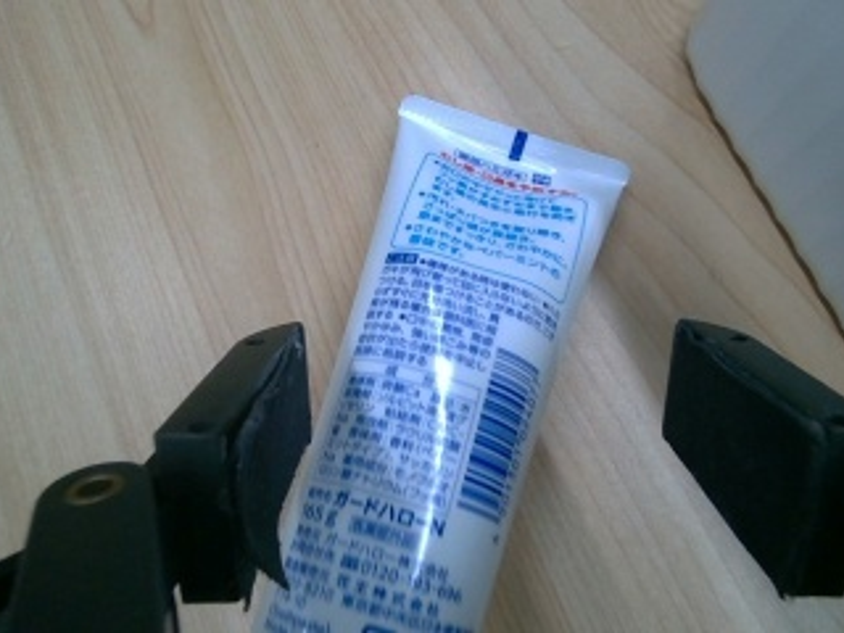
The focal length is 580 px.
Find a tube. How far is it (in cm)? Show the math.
Pixel: (462, 357)
Opposite edges: (337, 364), (533, 427)
Size in the image = √((533 - 337)² + (427 - 364)²) = 206 px
Actual size ≈ 4.1 cm
Depth = focal length · actual size / size in the image = 580 · 4.1 / 206 = 11.5 cm
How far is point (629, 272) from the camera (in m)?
0.151
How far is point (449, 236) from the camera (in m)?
0.125
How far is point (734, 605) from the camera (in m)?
0.129
